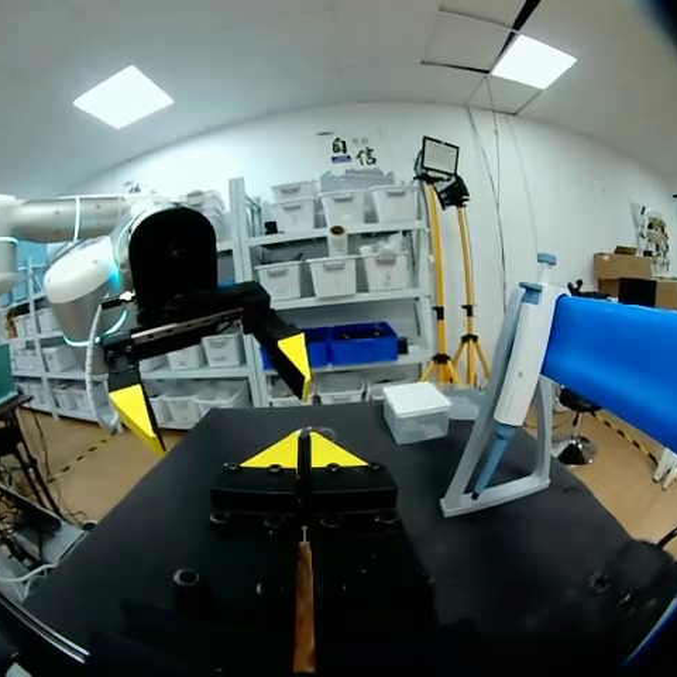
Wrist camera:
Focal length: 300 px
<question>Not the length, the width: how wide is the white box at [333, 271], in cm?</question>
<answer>24.7</answer>
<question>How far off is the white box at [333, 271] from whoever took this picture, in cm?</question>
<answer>169.2</answer>
